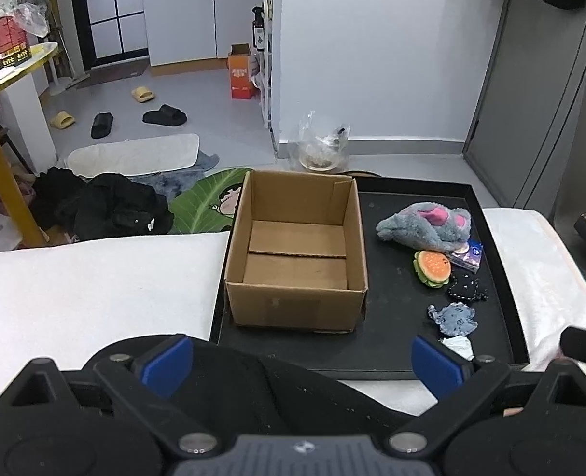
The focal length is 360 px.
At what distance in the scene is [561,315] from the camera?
1.410 ft

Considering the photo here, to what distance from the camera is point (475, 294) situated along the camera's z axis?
1.511 feet

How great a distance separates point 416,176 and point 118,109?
1687mm

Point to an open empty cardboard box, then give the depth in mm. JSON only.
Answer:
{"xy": [298, 254], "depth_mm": 503}

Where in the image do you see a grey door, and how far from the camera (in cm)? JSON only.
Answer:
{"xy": [564, 64], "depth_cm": 84.5}

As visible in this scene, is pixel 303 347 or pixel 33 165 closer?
pixel 303 347

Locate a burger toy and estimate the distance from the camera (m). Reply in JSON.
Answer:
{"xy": [432, 267], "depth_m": 0.468}

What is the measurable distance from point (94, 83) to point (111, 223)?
1.892 metres

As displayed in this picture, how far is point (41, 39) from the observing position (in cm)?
188.1

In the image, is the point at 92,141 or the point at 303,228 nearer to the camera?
the point at 303,228

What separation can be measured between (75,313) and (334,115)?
122.0 cm

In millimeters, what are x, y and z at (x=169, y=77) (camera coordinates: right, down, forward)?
(-831, -1075, 2140)

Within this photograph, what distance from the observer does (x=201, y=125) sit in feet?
5.487

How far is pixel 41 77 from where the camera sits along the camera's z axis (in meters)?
1.988

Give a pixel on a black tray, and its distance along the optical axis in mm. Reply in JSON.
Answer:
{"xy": [499, 267], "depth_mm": 477}

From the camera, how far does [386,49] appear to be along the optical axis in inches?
47.37

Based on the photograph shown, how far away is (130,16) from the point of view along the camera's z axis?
2226 millimetres

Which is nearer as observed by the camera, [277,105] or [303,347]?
[303,347]

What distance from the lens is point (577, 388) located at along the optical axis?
6.5 cm

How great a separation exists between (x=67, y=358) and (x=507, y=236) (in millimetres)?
703

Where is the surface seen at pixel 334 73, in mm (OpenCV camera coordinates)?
(152, -625, 1254)
